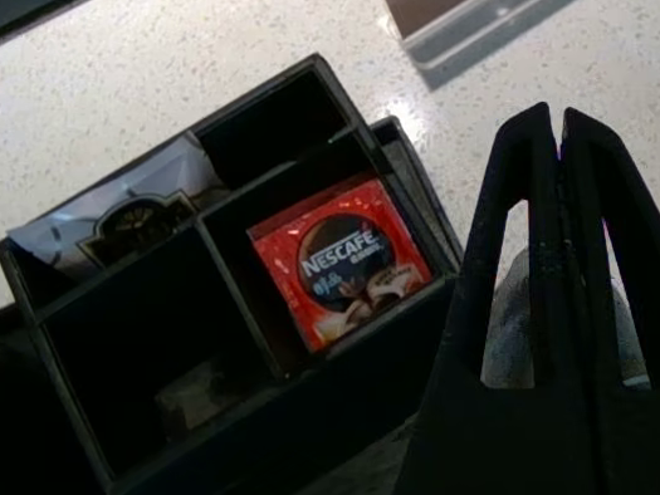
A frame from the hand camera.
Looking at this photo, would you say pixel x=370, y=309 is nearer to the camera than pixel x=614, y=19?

Yep

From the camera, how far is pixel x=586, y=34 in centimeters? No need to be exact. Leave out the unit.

43

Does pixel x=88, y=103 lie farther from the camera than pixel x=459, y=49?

Yep

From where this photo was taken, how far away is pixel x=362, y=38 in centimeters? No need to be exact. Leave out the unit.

48

